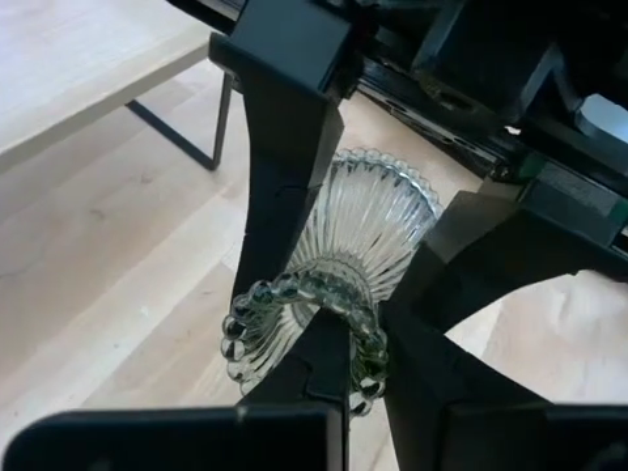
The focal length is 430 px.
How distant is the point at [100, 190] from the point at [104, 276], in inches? approx 3.1 inches
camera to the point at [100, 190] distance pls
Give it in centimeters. Looks like 35.8 centimeters.
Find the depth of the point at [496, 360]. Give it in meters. The depth is 0.384 meters.
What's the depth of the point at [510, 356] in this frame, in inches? Close to 15.4 inches.
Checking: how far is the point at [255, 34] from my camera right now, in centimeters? About 8.7 centimeters.
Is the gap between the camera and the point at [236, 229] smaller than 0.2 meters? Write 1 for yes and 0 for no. 0
